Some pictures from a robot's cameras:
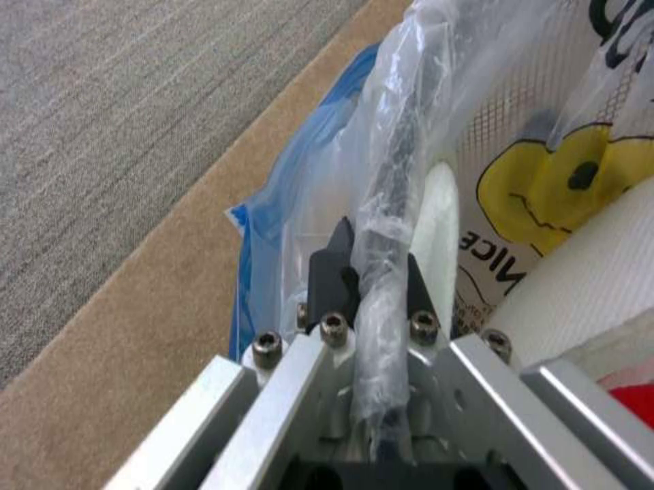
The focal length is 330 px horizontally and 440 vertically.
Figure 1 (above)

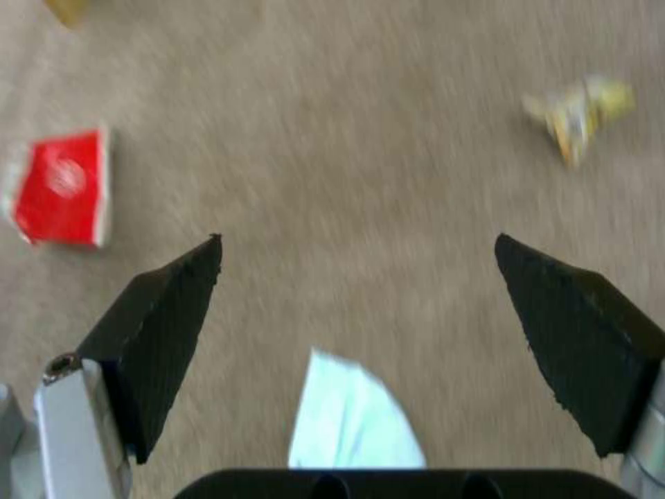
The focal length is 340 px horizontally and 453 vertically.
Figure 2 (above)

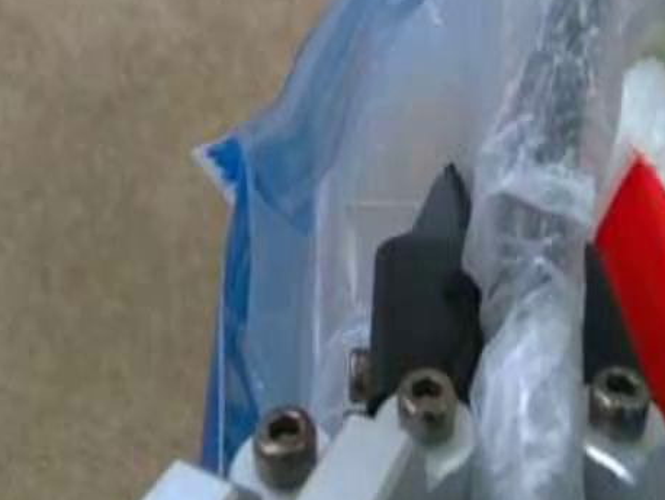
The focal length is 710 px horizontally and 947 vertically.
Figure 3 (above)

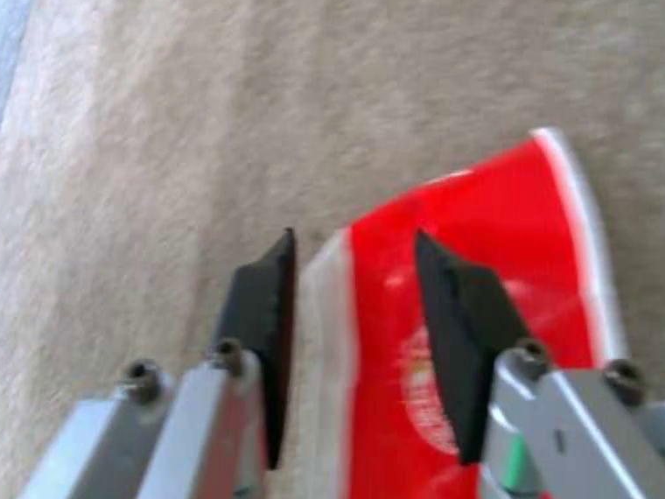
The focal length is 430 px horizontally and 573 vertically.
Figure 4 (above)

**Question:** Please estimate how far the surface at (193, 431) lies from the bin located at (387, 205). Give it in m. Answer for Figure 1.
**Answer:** 0.078

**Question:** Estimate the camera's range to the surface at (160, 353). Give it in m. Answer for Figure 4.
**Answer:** 0.292

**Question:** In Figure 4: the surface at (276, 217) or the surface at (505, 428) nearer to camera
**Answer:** surface at (505, 428)

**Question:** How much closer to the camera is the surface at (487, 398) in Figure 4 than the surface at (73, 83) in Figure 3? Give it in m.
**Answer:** 0.378

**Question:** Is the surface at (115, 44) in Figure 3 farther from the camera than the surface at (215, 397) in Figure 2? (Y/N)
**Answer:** Y

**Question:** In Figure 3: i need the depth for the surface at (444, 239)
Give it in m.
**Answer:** 0.124

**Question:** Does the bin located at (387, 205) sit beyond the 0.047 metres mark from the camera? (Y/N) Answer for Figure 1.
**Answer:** Y

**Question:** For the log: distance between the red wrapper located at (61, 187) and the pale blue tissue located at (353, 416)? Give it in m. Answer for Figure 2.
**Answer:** 0.414

